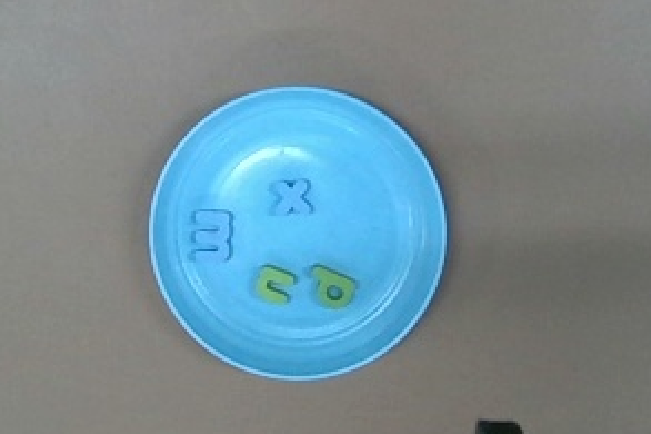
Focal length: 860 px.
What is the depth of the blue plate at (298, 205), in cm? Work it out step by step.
Real size ≈ 20.0 cm
Edge pixels: (149, 233), (445, 233)
Apparent size = 445 - 149 = 296 px
Depth = focal length * real size / apparent size = 860 * 20.0 / 296 = 58.1 cm
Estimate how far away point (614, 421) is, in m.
0.61
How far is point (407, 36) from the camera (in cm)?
59.2
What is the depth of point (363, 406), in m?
0.61
